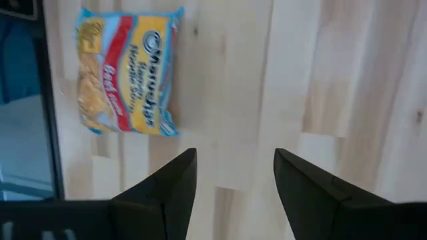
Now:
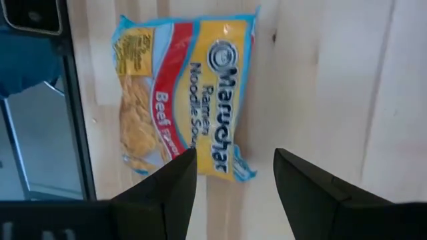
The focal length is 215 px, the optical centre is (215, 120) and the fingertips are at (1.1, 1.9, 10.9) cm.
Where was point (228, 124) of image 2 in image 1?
[154, 89]
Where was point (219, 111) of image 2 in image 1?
[149, 80]
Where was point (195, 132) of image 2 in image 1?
[133, 97]
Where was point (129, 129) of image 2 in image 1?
[84, 93]
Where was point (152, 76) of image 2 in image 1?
[101, 53]
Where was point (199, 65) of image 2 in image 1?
[136, 47]
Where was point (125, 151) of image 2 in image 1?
[81, 112]
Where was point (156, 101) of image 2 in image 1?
[105, 72]
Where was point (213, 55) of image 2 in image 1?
[146, 40]
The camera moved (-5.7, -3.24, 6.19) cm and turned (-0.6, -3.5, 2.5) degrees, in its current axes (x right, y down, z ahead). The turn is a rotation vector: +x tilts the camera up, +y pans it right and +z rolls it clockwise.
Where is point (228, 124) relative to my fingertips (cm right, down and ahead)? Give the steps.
In image 1: (154, 89)
Lens distortion: small
With the camera's turn undone = (154, 89) rotated by (0.6, 3.5, -2.5) degrees = (167, 90)
Shift in x = 167 - 228 = -61 px
Pixels from centre = 167 - 215 = -48 px
Depth = (focal length * move right - pixels from centre * move ahead) / shift = (215 * (-5.7) - (-48) * 6.19) / (-61) = (-1225.5 - (-297.12)) / (-61) = -928.38 / (-61) = 15.2 cm
Right of the camera = (x - centre x) * depth / focal length = (228 - 215) * 15.2 / 215 = 0.9 cm
Down from the camera = (y - centre y) * depth / focal length = (124 - 120) * 15.2 / 215 = 0.3 cm
From the fingertips = (right, down, depth) - fingertips = (0.9, 0.3, 15.2) - (1.1, 1.9, 10.9) = (-0.2, -1.6, 4.3) cm
Is that point where the fingertips would close? no
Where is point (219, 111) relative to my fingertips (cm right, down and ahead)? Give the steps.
In image 1: (149, 80)
Lens distortion: small
With the camera's turn undone = (149, 80) rotated by (0.6, 3.5, -2.5) degrees = (161, 81)
Shift in x = 161 - 219 = -58 px
Pixels from centre = 161 - 215 = -54 px
Depth = (focal length * move right - pixels from centre * move ahead) / shift = (215 * (-5.7) - (-54) * 6.19) / (-58) = (-1225.5 - (-334.26)) / (-58) = -891.24 / (-58) = 15.4 cm
Right of the camera = (x - centre x) * depth / focal length = (219 - 215) * 15.4 / 215 = 0.3 cm
Down from the camera = (y - centre y) * depth / focal length = (111 - 120) * 15.4 / 215 = -0.6 cm
From the fingertips = (right, down, depth) - fingertips = (0.3, -0.6, 15.4) - (1.1, 1.9, 10.9) = (-0.8, -2.5, 4.5) cm
Is that point where the fingertips would close? no
